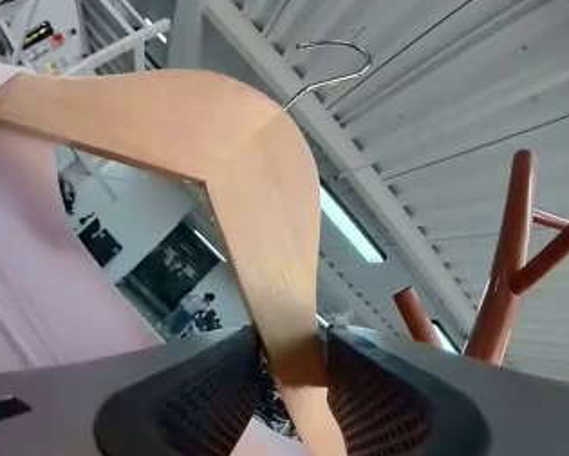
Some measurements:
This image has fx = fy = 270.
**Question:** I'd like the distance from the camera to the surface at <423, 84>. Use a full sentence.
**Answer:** Relative to the camera, the surface at <423, 84> sits at a depth of 4.3 ft.

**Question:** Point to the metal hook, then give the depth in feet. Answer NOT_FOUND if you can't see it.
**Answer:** <329, 69>, 5.4 ft

